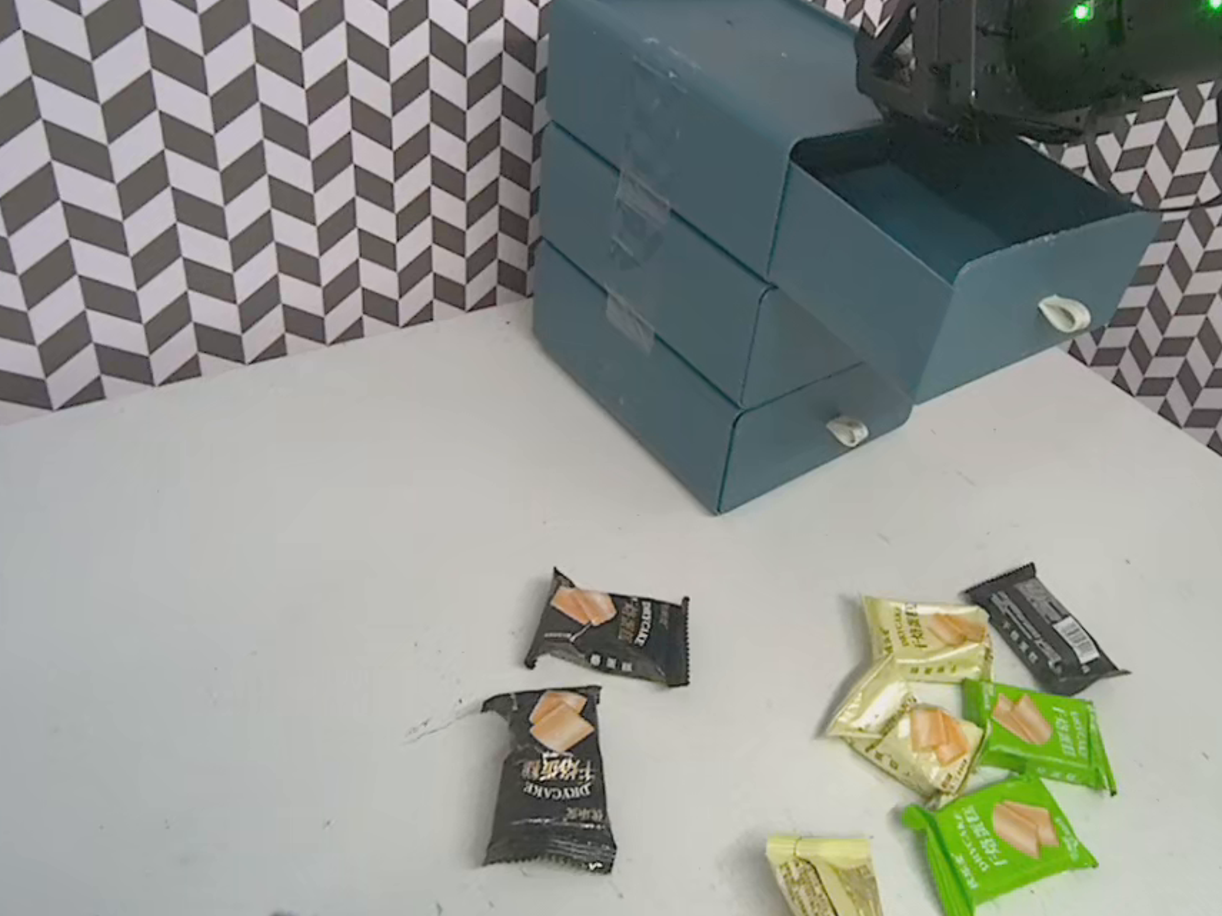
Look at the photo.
Horizontally, relative to the drawer at (721, 317), is the black packet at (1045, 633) left or right in the picture? Return JSON.
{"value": "right"}
To get the black packet to the drawer at (721, 317), which way does it have to go in the frame: down or up? Return JSON.
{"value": "up"}
